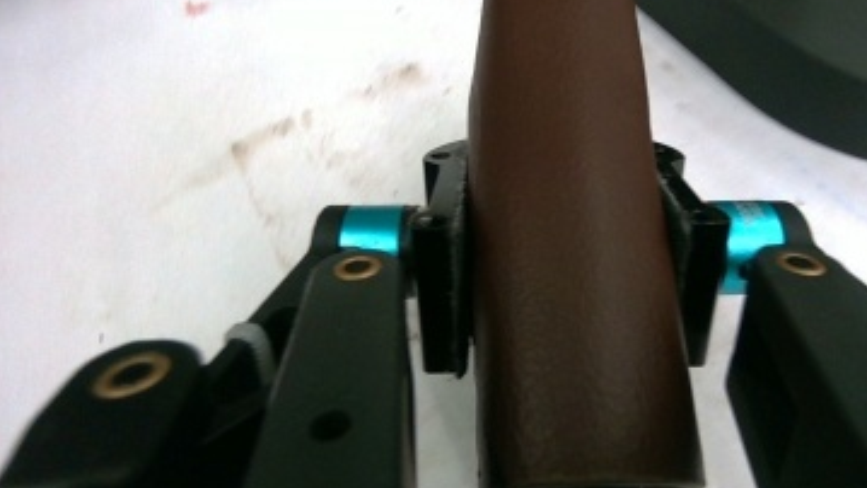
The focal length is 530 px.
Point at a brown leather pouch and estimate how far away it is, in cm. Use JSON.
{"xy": [588, 416], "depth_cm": 7.1}
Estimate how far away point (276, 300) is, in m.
0.078
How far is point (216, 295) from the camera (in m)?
0.159
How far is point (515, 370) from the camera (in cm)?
7.7
